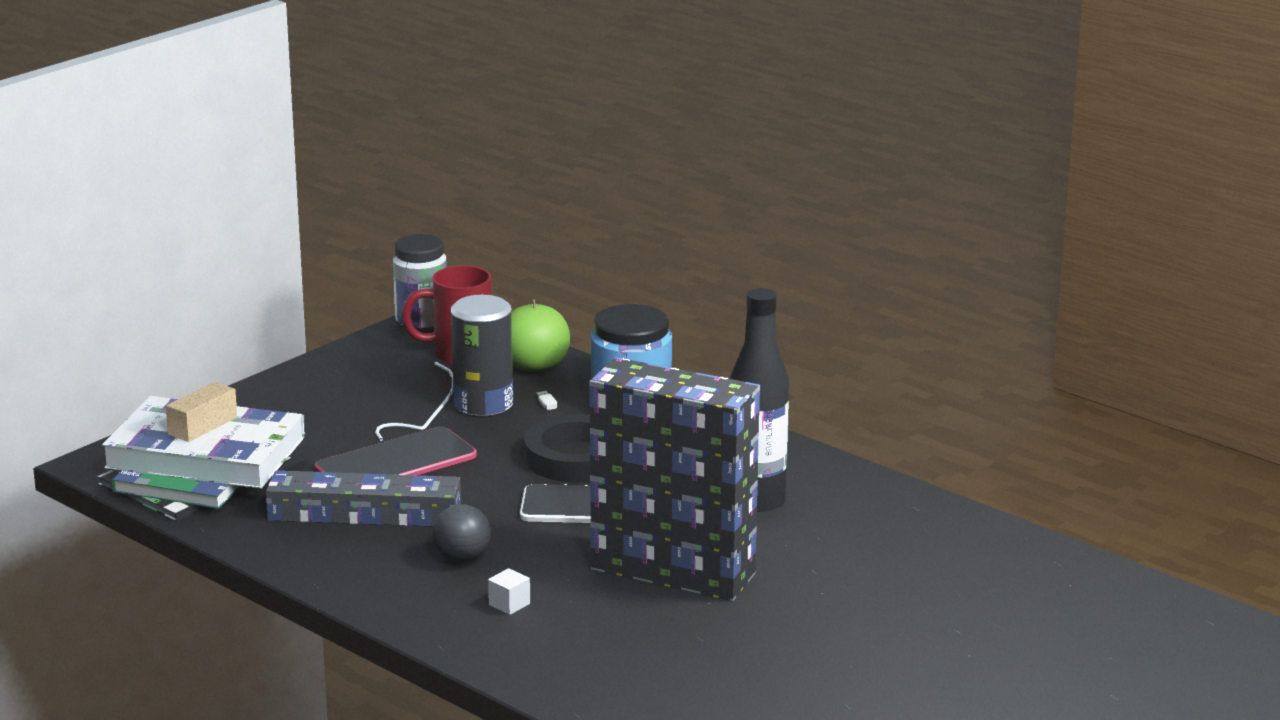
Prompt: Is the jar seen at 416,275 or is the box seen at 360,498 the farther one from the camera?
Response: jar

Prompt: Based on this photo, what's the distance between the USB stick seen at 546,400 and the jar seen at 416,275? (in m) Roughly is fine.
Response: 0.3

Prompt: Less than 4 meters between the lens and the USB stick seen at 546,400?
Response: Yes.

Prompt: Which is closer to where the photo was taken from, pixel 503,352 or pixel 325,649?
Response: pixel 503,352

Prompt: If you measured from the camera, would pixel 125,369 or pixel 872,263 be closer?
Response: pixel 125,369

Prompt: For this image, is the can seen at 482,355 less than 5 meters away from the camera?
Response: Yes.

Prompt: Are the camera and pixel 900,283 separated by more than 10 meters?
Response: No.

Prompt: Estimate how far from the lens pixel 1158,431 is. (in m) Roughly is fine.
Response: 4.5

